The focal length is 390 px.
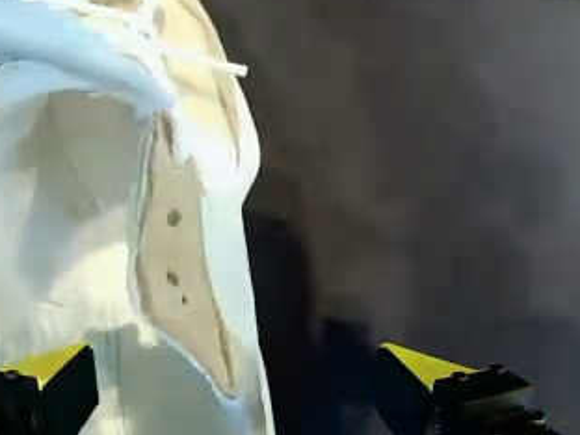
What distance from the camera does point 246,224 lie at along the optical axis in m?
0.189

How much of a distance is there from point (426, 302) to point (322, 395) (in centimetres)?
7.3

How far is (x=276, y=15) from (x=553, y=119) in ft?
0.638

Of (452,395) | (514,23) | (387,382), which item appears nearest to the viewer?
(452,395)

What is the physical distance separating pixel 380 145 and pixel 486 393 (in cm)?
14.9

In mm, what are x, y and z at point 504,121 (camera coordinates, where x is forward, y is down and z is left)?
(212, -57, -135)

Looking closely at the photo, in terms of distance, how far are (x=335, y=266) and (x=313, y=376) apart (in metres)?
0.058

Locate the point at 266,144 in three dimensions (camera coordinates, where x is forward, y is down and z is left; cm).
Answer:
(19.2, -3.6, 1.1)

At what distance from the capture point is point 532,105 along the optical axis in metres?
0.216

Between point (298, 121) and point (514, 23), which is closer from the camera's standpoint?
point (298, 121)

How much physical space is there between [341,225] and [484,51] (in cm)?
15.0

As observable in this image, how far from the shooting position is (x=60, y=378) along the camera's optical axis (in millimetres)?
78

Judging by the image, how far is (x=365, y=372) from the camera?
0.193m

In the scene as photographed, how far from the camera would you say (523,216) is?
0.210 meters

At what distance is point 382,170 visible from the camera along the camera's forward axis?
19.9cm

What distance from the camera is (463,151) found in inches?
8.12

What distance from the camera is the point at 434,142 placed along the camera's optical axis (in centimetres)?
20.4

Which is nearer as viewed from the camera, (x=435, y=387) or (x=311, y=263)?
(x=435, y=387)

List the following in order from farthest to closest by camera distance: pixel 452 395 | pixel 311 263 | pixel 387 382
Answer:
1. pixel 311 263
2. pixel 387 382
3. pixel 452 395

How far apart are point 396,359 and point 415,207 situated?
11.5cm

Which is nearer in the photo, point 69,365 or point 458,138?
point 69,365

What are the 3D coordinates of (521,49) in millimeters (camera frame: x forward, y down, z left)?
(218, -112, -163)

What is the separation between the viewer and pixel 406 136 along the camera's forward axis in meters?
0.202
